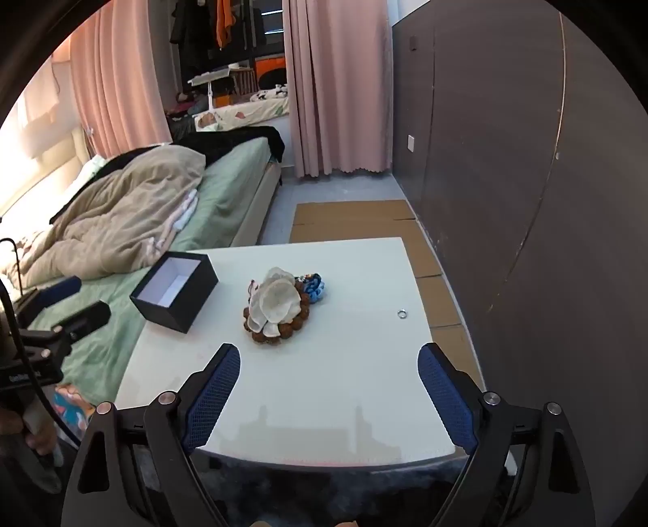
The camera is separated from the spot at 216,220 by 25.9 inches.
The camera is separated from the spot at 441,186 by 36.4 inches.
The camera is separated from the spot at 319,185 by 65.2 inches.
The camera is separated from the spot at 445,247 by 37.8 inches.
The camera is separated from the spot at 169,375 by 10.7 inches.
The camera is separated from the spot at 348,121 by 55.6 inches.
